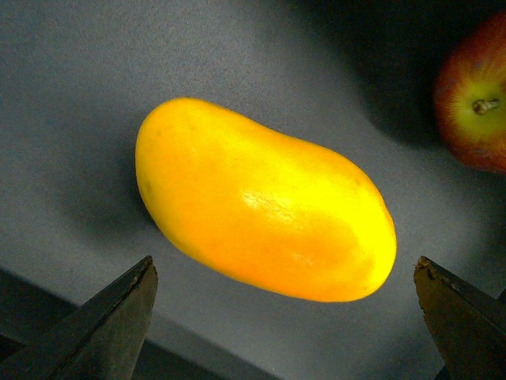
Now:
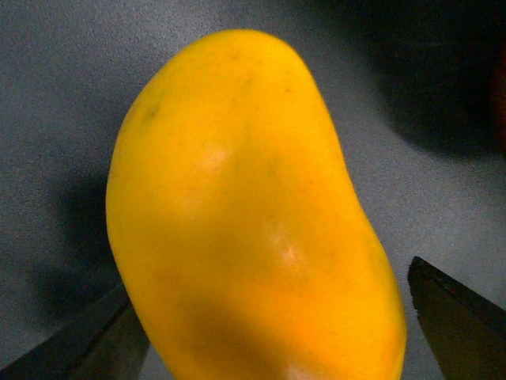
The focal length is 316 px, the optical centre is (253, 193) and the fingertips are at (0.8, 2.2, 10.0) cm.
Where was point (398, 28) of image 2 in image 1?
[373, 50]
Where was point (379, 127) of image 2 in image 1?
[360, 116]
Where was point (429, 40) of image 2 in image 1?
[394, 61]
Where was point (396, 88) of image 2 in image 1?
[371, 90]
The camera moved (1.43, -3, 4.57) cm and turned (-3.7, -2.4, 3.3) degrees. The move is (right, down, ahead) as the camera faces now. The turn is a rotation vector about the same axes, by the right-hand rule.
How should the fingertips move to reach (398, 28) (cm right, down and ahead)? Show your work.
Same point in image 1: (373, 50)
Lens distortion: small
With the camera's turn undone = (373, 50) rotated by (3.7, 2.4, -3.3) degrees = (383, 14)
Parallax in x = 383 − 398 = -15 px
Pixels from centre = 383 − 253 = 130 px
Depth = (focal length × move right − pixels from centre × move ahead) / parallax = (316 × 1.43 − 130 × 4.57) / (-15) = (451.88 − 594.1) / (-15) = -142.22 / (-15) = 9.5 cm
Right of the camera = (x − centre x) × depth / focal length = (398 − 253) × 9.5 / 316 = 4.4 cm
Down from the camera = (y − centre y) × depth / focal length = (28 − 193) × 9.5 / 316 = -5.0 cm
From the fingertips = (right, down, depth) − fingertips = (4.4, -5.0, 9.5) − (0.8, 2.2, 10.0) = (3.6, -7.2, -0.5) cm
Between the fingers? no
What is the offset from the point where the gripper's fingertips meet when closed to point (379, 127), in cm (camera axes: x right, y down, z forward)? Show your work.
Same point in image 1: (360, 116)
Lens distortion: small
With the camera's turn undone = (360, 116) rotated by (3.7, 2.4, -3.3) degrees = (372, 86)
Parallax in y = 86 − 127 = -41 px
Pixels from centre = 86 − 193 = -107 px
Depth = (focal length × move down − pixels from centre × move ahead) / parallax = (316 × (-3) − (-107) × 4.57) / (-41) = (-948 − (-488.99)) / (-41) = -459.01 / (-41) = 11.2 cm
Right of the camera = (x − centre x) × depth / focal length = (379 − 253) × 11.2 / 316 = 4.5 cm
Down from the camera = (y − centre y) × depth / focal length = (127 − 193) × 11.2 / 316 = -2.3 cm
From the fingertips = (right, down, depth) − fingertips = (4.5, -2.3, 11.2) − (0.8, 2.2, 10.0) = (3.7, -4.5, 1.2) cm
Between the fingers? no
